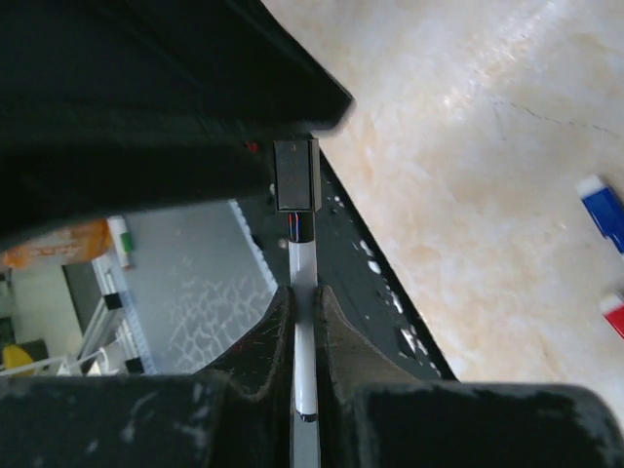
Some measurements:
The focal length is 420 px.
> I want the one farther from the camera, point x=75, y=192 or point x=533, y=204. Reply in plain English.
Point x=533, y=204 sits farther back.
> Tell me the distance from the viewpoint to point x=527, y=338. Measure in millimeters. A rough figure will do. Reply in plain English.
Approximately 249mm.
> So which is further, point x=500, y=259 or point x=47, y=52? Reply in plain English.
Probably point x=500, y=259.
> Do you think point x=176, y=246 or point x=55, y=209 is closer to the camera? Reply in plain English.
That would be point x=55, y=209.
